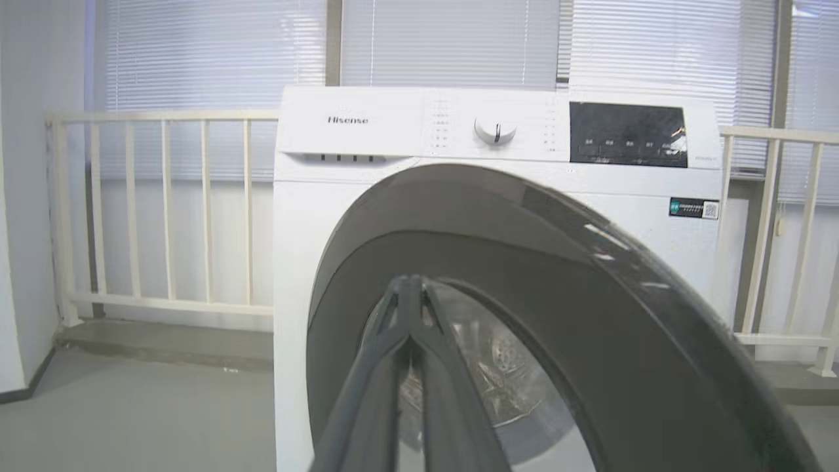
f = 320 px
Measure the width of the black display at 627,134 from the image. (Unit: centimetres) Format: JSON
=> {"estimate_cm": 7.5}
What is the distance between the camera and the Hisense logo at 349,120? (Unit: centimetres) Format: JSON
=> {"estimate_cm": 41.0}
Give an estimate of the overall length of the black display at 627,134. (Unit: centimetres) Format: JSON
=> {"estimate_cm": 14.2}
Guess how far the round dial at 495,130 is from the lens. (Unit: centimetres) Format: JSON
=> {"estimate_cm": 38.8}
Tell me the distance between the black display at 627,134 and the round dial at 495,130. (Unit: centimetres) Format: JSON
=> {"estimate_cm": 16.2}
